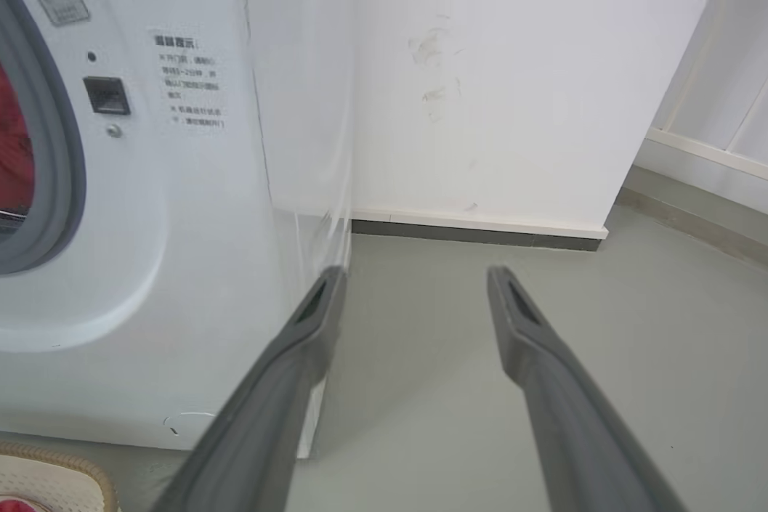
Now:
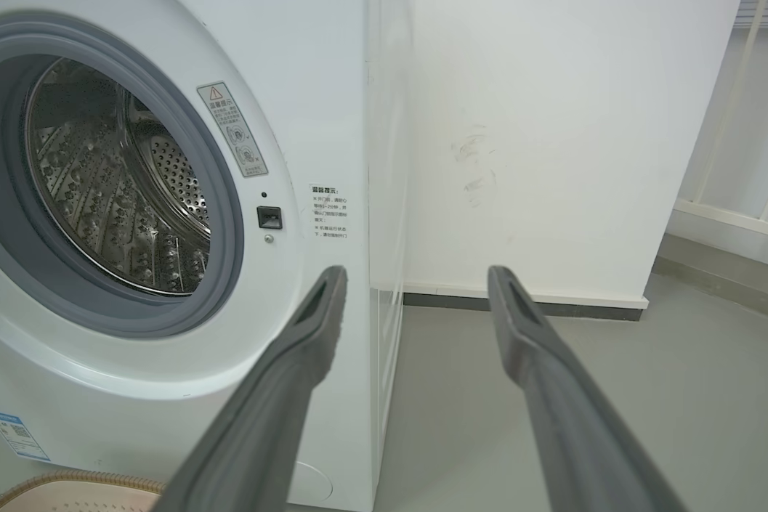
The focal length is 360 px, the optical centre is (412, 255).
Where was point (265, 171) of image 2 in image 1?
[85, 15]
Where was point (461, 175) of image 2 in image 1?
[418, 80]
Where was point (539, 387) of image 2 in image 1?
on the gripper
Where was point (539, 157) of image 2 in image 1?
[510, 62]
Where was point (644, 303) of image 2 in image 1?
[604, 234]
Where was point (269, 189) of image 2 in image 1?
[98, 47]
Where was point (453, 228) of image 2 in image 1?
[409, 146]
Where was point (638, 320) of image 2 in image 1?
[595, 250]
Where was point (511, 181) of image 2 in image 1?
[477, 91]
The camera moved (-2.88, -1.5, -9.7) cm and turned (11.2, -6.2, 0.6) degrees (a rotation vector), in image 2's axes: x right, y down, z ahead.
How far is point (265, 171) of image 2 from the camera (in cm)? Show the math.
Match in image 1: (85, 15)
Lens distortion: too large to triangulate
Estimated depth ≈ 33.3 cm
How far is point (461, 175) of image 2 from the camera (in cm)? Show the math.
Match in image 1: (418, 80)
Lens distortion: small
Without the rotation = (418, 80) rotated by (-11.2, 6.2, -0.6) degrees = (454, 159)
Disparity in y = 159 − 175 = -16 px
Pixels from centre = 159 − 255 = -96 px
Depth = (focal length × move down − pixels from centre × move ahead) / disparity = (360 × (-1.5) − (-96) × (-9.7)) / (-16) = (-540 − 931.2) / (-16) = -1471.2 / (-16) = 92.0 cm
